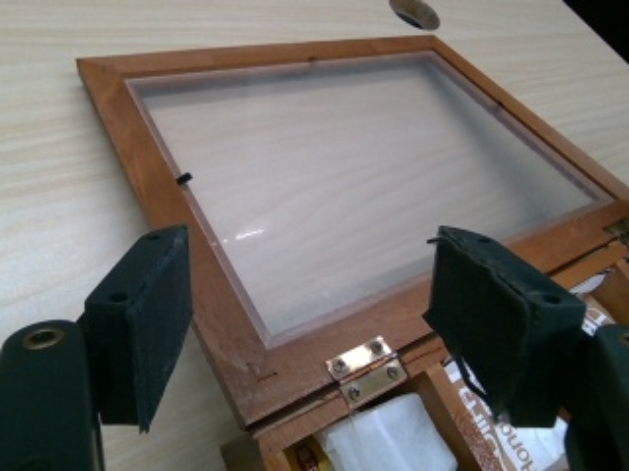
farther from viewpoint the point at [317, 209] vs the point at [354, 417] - The point at [317, 209]
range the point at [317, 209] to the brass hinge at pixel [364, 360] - 10 centimeters
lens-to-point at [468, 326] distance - 8 centimeters
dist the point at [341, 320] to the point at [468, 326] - 7 centimeters
